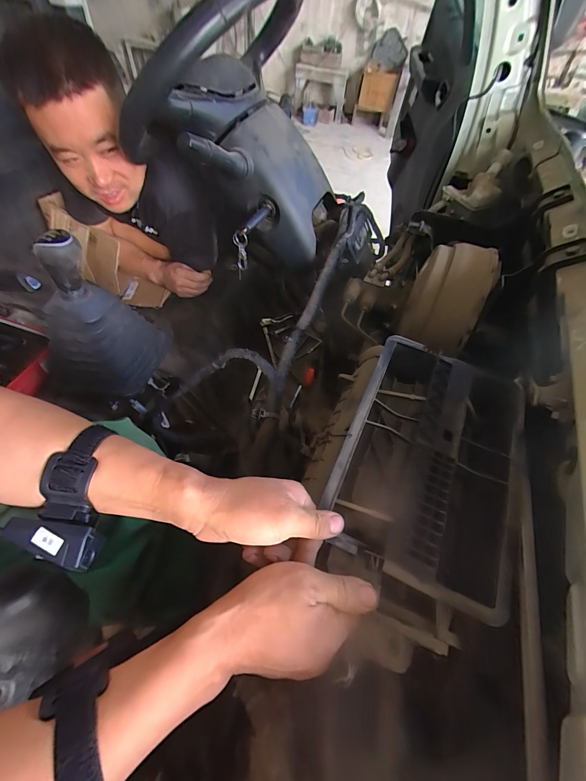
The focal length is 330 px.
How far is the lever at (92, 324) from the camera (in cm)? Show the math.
Edge pixels: (32, 248), (152, 375)
Actual span ≈ 25.9 cm
Span in pixels = √((152 - 32)² + (375 - 248)²) = 175 px
Depth = focal length × actual span / span in pixels = 330 × 25.9 / 175 = 48.8 cm
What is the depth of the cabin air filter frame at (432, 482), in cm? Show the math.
Edge pixels: (491, 373), (403, 585)
Actual span ≈ 24.2 cm
Span in pixels = √((491 - 403)² + (585 - 373)²) = 230 px
Depth = focal length × actual span / span in pixels = 330 × 24.2 / 230 = 34.7 cm
